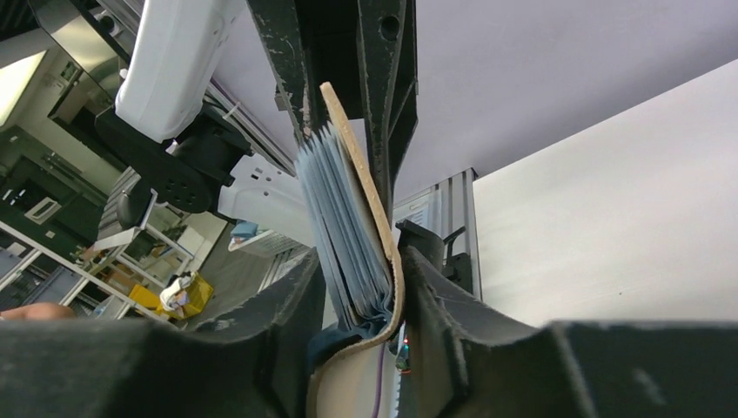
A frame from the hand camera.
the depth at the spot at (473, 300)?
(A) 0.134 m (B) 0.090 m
(B)
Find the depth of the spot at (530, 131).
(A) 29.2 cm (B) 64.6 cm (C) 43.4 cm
(B)
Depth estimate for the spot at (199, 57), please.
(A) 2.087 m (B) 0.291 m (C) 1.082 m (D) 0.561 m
(B)
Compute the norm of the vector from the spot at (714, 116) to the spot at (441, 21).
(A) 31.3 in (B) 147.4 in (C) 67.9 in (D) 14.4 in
(D)
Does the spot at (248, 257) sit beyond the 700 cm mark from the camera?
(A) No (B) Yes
(A)
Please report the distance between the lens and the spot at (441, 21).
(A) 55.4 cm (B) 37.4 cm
(A)
